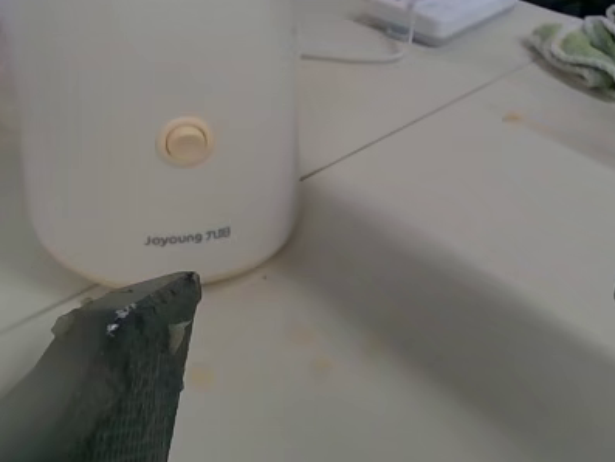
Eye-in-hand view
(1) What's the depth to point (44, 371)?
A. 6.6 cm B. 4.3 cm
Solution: A.
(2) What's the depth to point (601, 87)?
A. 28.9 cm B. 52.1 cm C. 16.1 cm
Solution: B.
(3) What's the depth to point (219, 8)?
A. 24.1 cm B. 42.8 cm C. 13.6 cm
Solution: A.
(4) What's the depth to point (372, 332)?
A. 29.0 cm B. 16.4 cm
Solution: A.
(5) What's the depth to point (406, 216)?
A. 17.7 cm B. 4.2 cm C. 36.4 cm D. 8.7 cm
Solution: C.
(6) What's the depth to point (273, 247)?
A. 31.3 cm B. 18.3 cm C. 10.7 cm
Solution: A.
